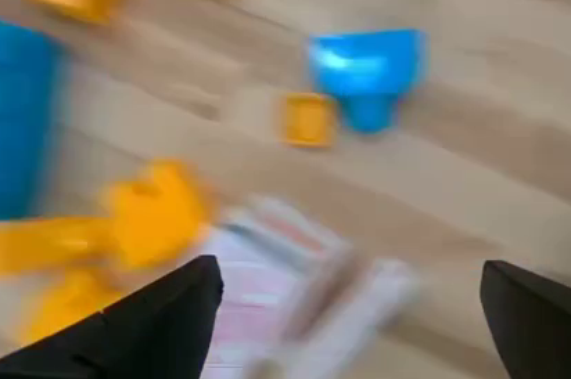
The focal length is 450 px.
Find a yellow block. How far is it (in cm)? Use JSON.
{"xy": [11, 248], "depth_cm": 27.2}
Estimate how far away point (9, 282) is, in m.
0.33
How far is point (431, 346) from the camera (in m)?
0.30
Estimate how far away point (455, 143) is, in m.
0.30
